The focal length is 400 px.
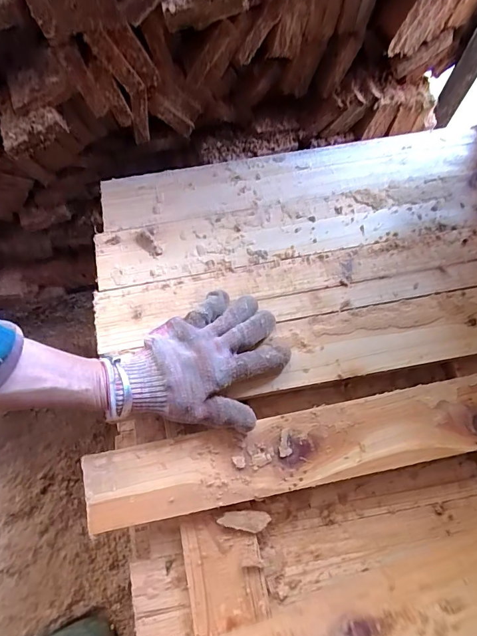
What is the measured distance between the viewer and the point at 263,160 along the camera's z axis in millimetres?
505

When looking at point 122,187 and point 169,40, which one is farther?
point 122,187

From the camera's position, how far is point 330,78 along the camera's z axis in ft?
1.84

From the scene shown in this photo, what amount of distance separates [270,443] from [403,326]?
0.617 feet

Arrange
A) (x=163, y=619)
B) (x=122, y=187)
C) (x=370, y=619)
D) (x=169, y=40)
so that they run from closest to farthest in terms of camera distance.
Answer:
(x=370, y=619)
(x=163, y=619)
(x=169, y=40)
(x=122, y=187)

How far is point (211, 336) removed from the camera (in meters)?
0.38

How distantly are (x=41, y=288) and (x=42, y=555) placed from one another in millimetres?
563

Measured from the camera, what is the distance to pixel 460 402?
1.307 feet

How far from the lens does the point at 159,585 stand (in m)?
0.37

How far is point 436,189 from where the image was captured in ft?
1.62

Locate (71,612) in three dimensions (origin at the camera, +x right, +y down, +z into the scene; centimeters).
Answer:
(-33.4, 58.9, 73.6)

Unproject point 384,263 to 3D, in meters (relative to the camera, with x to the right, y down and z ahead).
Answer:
(0.164, -0.060, 0.457)

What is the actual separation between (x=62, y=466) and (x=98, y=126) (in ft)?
2.26

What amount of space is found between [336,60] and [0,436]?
97.5 cm

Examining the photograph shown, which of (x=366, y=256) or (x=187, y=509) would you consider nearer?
(x=187, y=509)

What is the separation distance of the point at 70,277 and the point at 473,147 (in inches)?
27.95

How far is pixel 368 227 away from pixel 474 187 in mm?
140

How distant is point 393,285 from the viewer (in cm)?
44.7

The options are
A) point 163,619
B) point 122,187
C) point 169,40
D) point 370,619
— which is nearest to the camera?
point 370,619

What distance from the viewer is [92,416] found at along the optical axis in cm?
94.6

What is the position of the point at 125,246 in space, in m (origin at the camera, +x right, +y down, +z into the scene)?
(-0.130, -0.080, 0.462)

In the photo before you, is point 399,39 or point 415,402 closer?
point 415,402

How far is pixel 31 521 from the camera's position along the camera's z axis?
2.660ft
